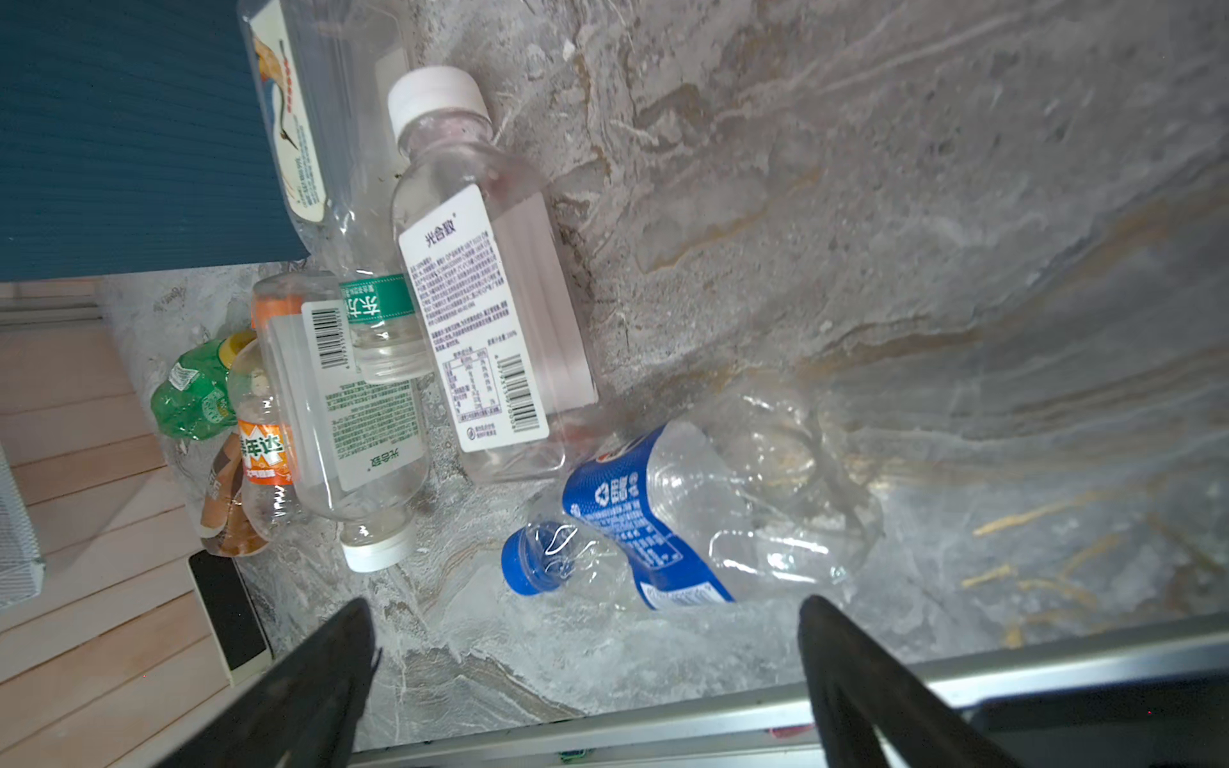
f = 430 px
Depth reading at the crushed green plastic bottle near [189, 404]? I'd say 39.1 centimeters.
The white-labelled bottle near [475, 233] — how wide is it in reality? Probably around 6.6 centimeters.
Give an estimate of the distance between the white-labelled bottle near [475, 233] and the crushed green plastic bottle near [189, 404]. Straight line: 39.8 centimeters.
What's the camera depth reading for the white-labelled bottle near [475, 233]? 16.3 centimeters from the camera.
